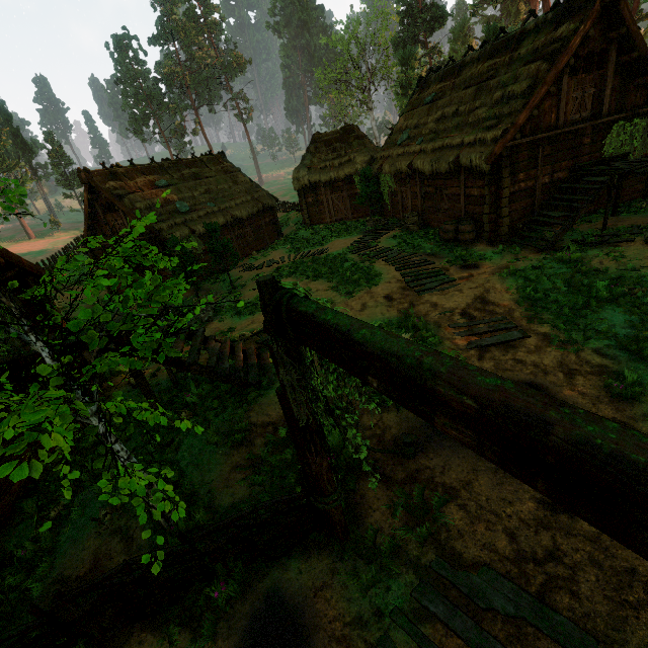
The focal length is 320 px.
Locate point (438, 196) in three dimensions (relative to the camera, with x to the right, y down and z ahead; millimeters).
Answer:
(5930, -6557, 16719)

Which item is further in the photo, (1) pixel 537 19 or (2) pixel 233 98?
(2) pixel 233 98

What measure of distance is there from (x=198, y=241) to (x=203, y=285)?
3212 mm

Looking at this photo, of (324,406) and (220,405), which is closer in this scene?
(324,406)

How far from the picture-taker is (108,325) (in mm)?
2918

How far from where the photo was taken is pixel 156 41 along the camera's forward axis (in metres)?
58.6

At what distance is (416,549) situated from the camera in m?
4.11

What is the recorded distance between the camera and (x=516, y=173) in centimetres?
1286

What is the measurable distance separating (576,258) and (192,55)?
76273 millimetres

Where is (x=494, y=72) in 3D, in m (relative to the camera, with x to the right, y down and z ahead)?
(7.62, -11.24, 14.47)

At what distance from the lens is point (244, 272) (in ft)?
68.5

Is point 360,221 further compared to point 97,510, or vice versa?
point 360,221

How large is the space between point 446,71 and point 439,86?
38.9 inches

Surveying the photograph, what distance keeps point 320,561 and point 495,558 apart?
84.3 inches

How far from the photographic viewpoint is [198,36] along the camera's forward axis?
57969mm

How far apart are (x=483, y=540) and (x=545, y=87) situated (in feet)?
48.3

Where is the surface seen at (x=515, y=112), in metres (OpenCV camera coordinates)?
(7.12, -7.84, 12.03)

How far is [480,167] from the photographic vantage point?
42.3ft

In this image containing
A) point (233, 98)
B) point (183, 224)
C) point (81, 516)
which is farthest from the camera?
point (233, 98)

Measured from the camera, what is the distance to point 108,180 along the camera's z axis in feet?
65.0

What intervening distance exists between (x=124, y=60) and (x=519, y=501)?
267 feet

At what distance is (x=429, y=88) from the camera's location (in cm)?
1989

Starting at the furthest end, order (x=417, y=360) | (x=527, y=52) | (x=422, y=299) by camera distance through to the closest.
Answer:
(x=527, y=52) → (x=422, y=299) → (x=417, y=360)
